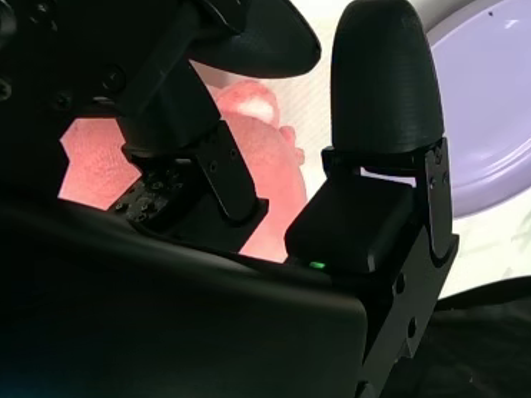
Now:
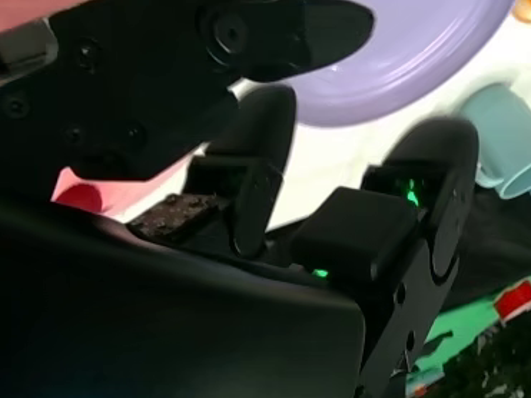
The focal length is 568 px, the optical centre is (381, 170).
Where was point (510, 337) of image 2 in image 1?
out of view
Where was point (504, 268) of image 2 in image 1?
out of view
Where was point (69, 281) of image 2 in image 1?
on the gripper
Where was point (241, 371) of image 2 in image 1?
on the gripper
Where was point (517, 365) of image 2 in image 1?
out of view
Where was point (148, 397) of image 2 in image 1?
on the gripper
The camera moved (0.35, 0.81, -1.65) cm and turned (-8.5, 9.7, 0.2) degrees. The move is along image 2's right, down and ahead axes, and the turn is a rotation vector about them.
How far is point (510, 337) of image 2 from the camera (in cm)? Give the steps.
Match in image 1: out of view, so can't triangulate
Depth by eye ≈ 481.1 cm
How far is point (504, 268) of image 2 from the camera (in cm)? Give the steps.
Match in image 1: out of view, so can't triangulate
Depth by eye ≈ 111.3 cm
